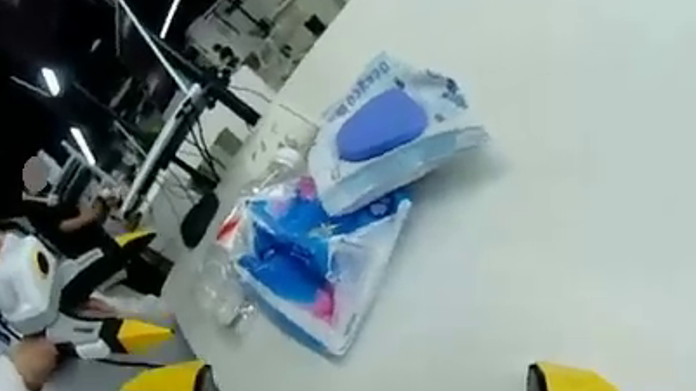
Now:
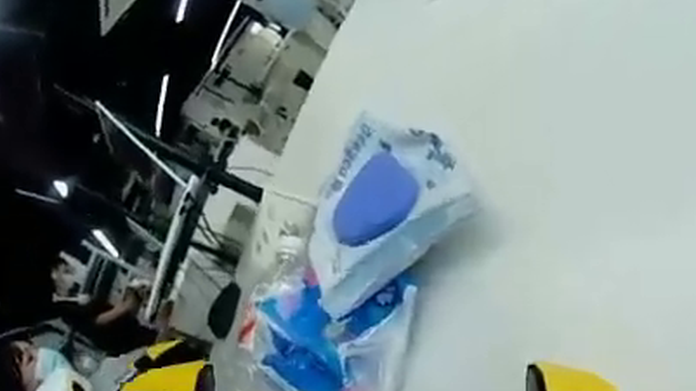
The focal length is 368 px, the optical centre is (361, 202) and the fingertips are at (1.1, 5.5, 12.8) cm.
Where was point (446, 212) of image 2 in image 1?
[456, 137]
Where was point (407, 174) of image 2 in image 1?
[417, 108]
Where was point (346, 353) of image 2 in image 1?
[335, 247]
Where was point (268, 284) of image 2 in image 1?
[257, 189]
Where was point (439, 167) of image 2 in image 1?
[452, 105]
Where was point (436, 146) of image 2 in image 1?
[451, 90]
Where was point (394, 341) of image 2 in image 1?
[378, 252]
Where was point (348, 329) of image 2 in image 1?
[336, 231]
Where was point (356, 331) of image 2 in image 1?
[347, 230]
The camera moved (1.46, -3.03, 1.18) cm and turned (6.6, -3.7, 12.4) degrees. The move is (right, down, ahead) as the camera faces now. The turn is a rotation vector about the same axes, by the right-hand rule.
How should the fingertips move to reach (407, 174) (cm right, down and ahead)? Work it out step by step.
In image 1: (417, 108)
Lens distortion: too large to triangulate
Depth by eye ≈ 26.4 cm
Right of the camera = (x - centre x) · depth / focal length = (407 - 361) · 26.4 / 368 = 3.3 cm
Down from the camera = (y - centre y) · depth / focal length = (174 - 202) · 26.4 / 368 = -2.0 cm
Offset = (right, down, depth) - fingertips = (3.3, -2.0, 26.4) - (1.1, 5.5, 12.8) = (2.2, -7.5, 13.6) cm
Between the fingers? no
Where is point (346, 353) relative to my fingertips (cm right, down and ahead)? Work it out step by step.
In image 1: (335, 247)
Lens distortion: too large to triangulate
Depth by eye ≈ 17.5 cm
Right of the camera ≈ -0.8 cm
Down from the camera ≈ 7.6 cm
Offset = (right, down, depth) - fingertips = (-0.8, 7.6, 17.5) - (1.1, 5.5, 12.8) = (-1.9, 2.1, 4.7) cm
Between the fingers? no
